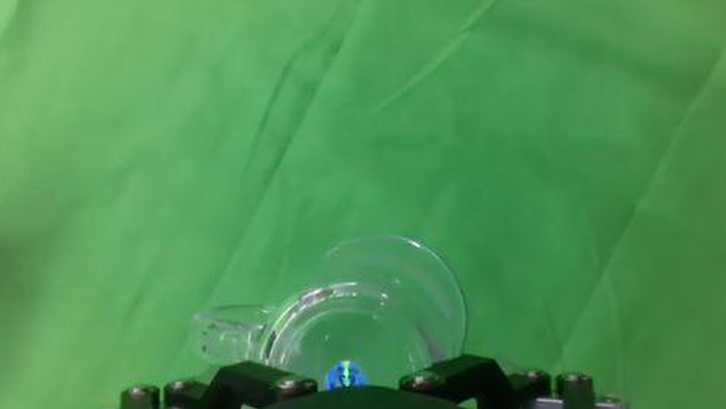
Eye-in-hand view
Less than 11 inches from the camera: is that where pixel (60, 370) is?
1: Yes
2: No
2
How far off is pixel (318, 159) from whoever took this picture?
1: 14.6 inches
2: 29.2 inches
1
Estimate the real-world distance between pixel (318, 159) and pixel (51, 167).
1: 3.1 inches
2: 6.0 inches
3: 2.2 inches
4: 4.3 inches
2
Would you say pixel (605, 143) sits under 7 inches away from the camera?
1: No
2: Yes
1
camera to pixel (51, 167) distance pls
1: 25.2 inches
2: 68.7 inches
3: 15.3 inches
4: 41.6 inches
3
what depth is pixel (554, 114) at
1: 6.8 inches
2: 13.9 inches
2
